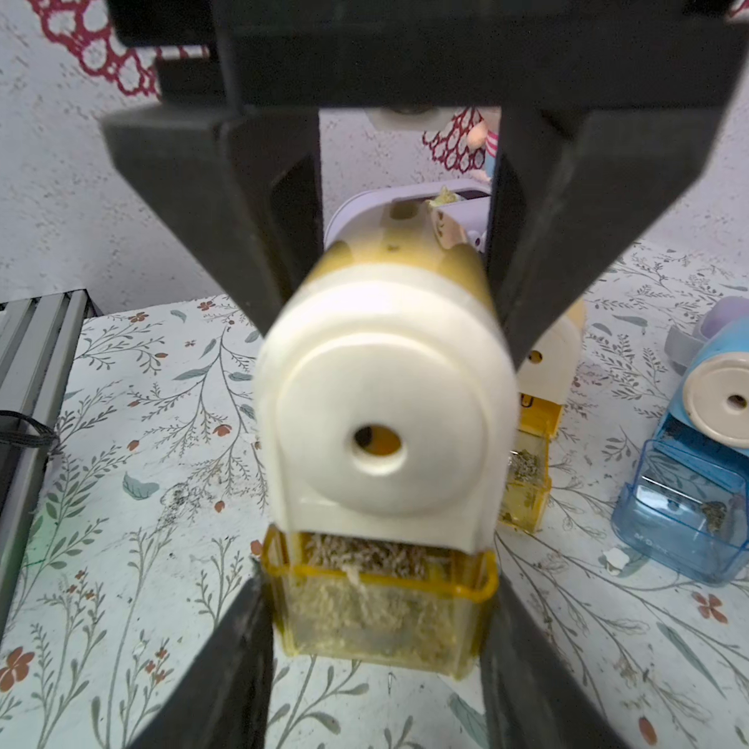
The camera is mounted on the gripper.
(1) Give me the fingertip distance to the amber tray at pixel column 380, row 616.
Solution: 0.005 meters
